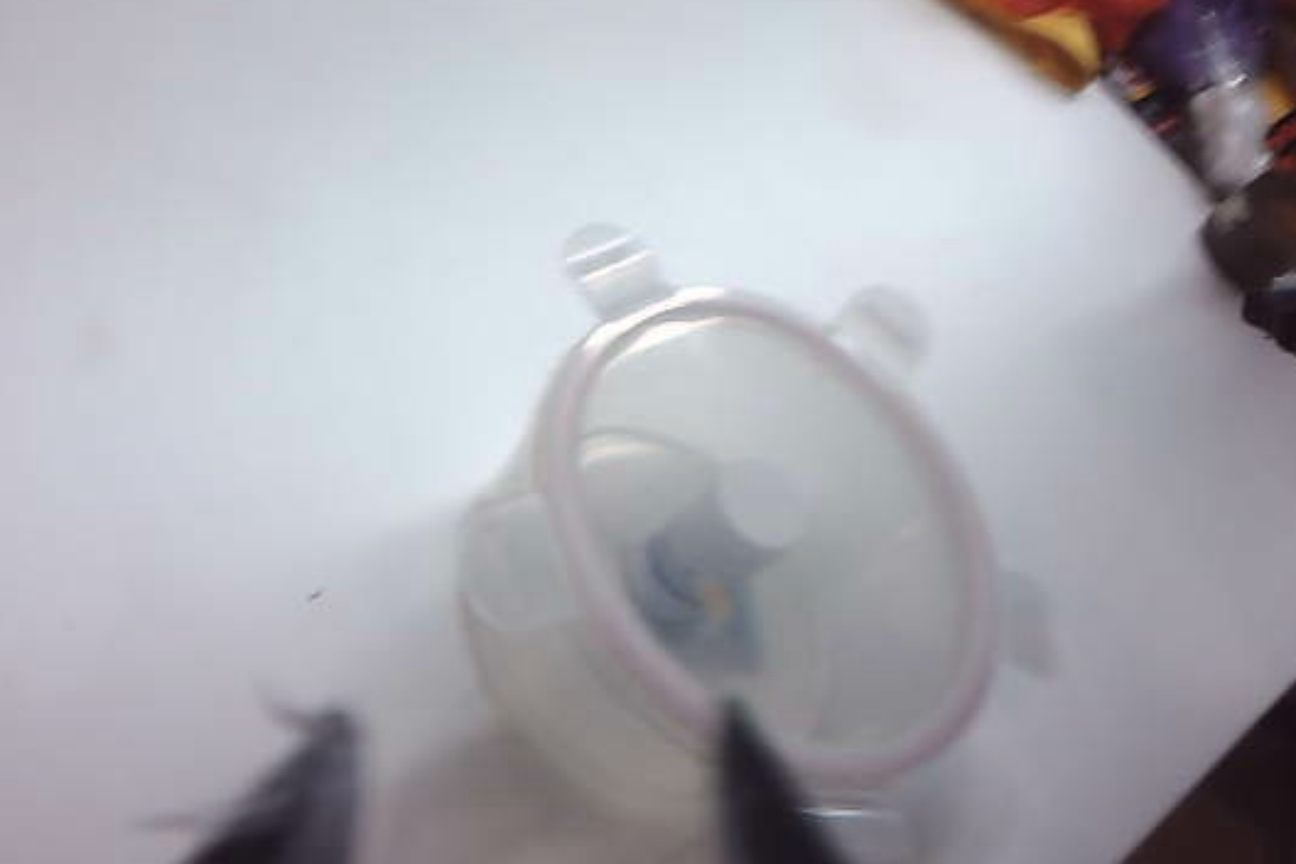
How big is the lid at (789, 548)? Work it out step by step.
Physical size ≈ 15.2 cm
Endpoints: (538, 433), (993, 642)
Apparent size = √((993 − 538)² + (642 − 433)²) = 501 px
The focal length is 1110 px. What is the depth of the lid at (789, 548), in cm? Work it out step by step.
Depth = focal length × physical size ÷ apparent size = 1110 × 15.2 ÷ 501 = 33.7 cm
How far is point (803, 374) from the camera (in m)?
0.40
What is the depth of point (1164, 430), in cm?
60.4
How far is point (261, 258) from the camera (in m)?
0.40
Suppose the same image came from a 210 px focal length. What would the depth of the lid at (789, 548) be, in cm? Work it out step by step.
Depth = focal length × physical size ÷ apparent size = 210 × 15.2 ÷ 501 = 6.4 cm
